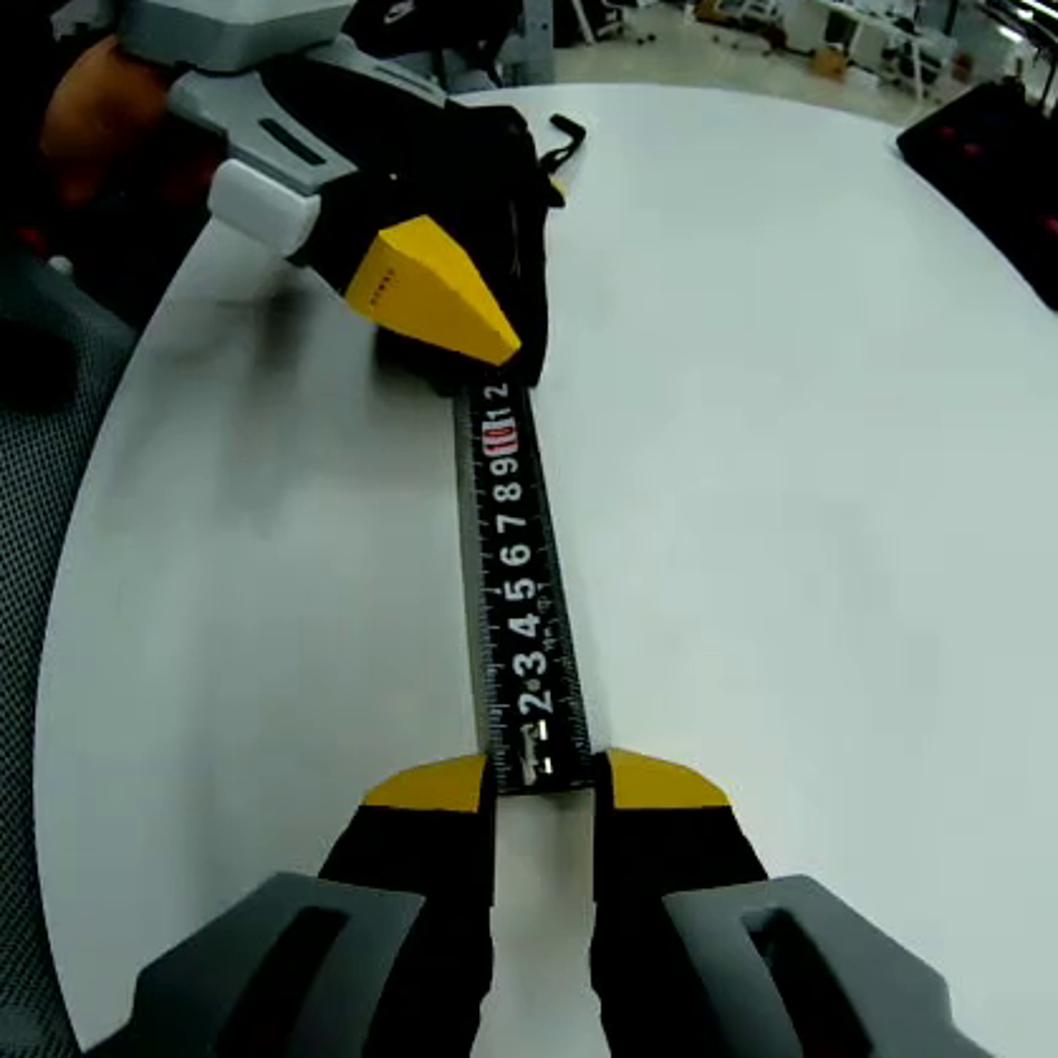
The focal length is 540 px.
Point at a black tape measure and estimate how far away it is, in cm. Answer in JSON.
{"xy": [536, 741], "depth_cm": 10.9}
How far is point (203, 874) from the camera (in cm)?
10.4
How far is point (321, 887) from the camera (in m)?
0.05
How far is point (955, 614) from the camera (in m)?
0.14
